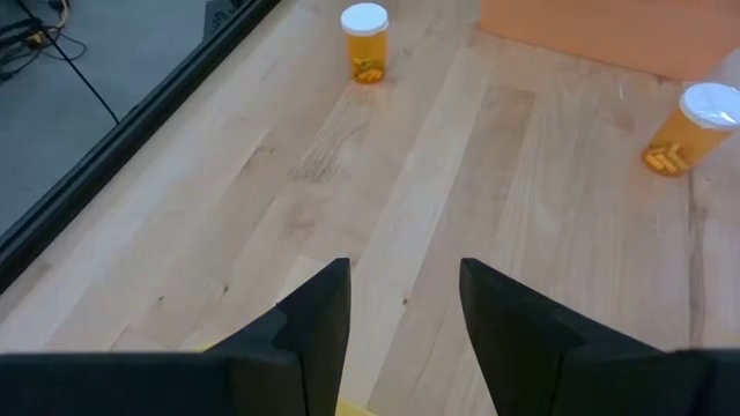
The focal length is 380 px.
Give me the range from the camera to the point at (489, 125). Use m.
Around 0.362 m
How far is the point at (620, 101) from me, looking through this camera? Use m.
Around 0.369 m
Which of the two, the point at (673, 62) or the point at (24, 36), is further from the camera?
The point at (24, 36)
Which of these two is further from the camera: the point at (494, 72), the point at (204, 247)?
The point at (494, 72)
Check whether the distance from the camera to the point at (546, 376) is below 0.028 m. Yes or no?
No
